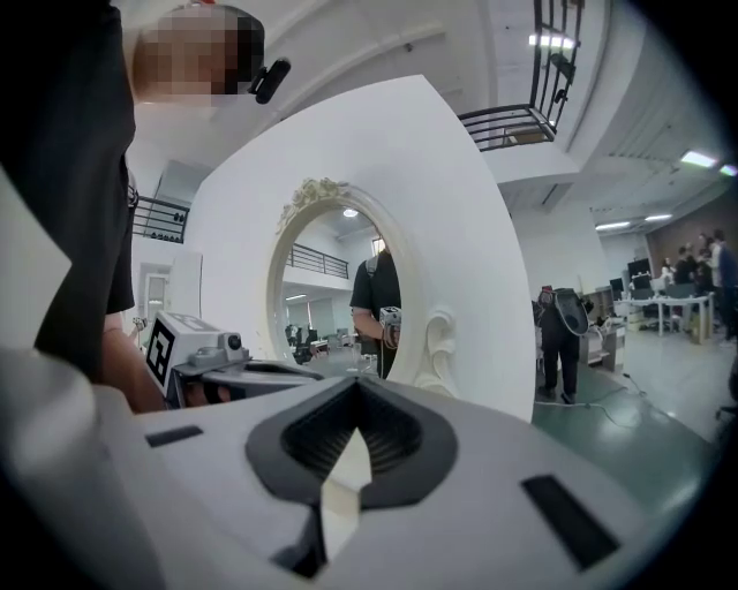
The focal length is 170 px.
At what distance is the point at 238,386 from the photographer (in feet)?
0.363

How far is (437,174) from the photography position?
1.155 feet

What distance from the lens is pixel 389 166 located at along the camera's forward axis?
40.8cm

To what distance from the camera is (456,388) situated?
0.300 m

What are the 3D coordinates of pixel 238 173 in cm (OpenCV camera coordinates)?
(-98.0, -95.4, 103.2)

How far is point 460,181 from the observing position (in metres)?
0.330

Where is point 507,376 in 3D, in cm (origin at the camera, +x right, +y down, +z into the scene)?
(29.0, 16.4, 26.9)

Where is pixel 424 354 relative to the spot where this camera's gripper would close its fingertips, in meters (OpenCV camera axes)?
(0.125, 0.061, 0.203)

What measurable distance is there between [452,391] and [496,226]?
1.130 feet

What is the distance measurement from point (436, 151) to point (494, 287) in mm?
367

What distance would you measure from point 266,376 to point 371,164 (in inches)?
21.61

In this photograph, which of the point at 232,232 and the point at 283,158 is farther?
the point at 232,232

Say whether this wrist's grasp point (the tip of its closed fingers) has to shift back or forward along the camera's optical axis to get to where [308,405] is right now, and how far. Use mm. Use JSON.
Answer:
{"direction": "back", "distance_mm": 38}

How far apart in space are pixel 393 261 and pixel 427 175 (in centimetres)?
24.1

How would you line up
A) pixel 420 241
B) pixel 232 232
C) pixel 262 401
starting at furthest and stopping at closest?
pixel 232 232, pixel 420 241, pixel 262 401

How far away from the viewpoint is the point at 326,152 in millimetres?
530

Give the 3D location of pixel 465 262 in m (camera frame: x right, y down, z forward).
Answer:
(0.209, -0.066, 0.322)

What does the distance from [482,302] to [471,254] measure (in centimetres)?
10.1

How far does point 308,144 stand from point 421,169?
0.552 meters

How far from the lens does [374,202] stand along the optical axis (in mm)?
376

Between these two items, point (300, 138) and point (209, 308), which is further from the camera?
point (209, 308)

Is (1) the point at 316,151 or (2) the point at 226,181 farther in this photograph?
(2) the point at 226,181

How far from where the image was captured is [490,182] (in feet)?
0.991

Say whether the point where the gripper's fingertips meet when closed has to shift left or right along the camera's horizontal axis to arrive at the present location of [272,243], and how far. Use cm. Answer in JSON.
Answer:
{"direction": "left", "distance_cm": 30.5}

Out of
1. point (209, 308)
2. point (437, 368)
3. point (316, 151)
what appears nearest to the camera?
point (437, 368)

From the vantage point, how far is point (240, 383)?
0.367 feet

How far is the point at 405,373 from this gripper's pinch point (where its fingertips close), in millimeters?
251
